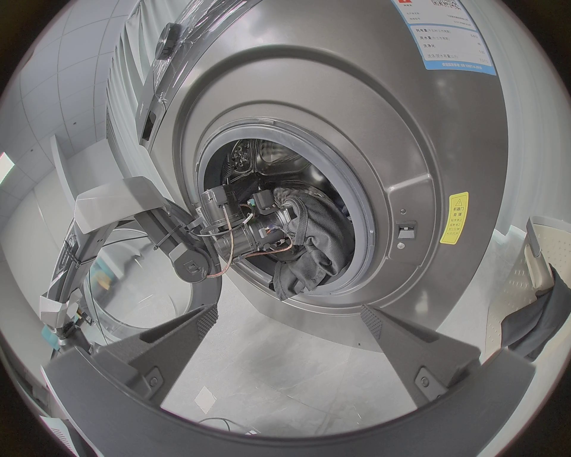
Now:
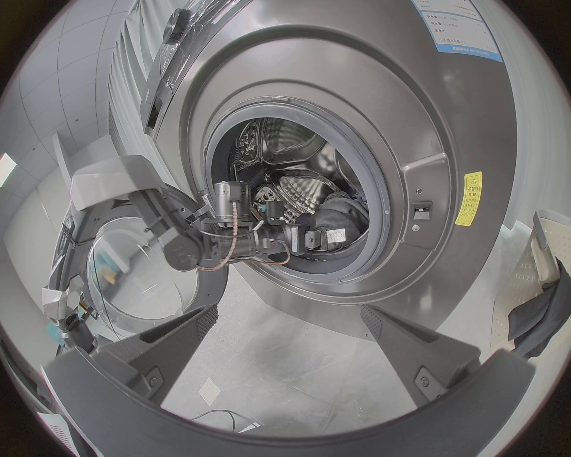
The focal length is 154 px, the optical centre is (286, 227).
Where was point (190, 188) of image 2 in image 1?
[183, 200]
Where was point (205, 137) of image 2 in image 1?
[197, 153]
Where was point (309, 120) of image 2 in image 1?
[294, 143]
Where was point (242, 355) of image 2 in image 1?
[237, 364]
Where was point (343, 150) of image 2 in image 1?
[328, 173]
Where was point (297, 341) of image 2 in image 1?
[291, 350]
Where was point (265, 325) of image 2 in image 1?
[259, 334]
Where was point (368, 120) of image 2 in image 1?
[352, 142]
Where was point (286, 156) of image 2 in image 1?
[279, 167]
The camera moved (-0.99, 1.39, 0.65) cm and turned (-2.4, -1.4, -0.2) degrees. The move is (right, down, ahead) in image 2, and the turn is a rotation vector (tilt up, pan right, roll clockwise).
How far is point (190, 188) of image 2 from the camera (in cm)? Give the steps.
Same point in image 1: (183, 200)
Lens distortion: too large to triangulate
Depth by eye ≈ 33.2 cm
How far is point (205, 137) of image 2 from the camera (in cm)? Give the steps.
Same point in image 1: (197, 153)
Lens distortion: too large to triangulate
Depth by eye ≈ 21.5 cm
